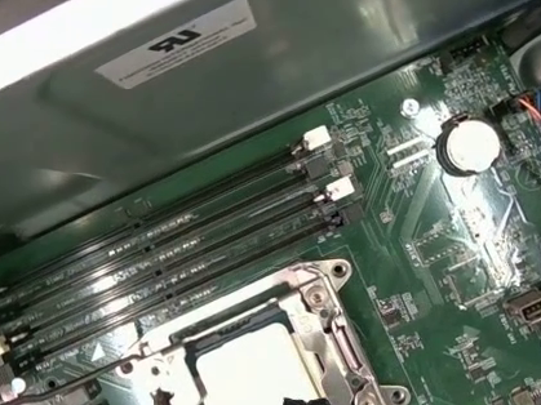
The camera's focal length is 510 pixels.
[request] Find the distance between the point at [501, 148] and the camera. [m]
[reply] Its depth is about 0.200 m.
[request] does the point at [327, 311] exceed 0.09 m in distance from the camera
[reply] yes
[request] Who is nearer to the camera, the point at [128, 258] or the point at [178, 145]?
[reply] The point at [178, 145] is closer.
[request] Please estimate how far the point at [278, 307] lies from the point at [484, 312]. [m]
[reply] Roughly 0.082 m.
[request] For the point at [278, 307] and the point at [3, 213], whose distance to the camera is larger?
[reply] I'd go with the point at [278, 307].
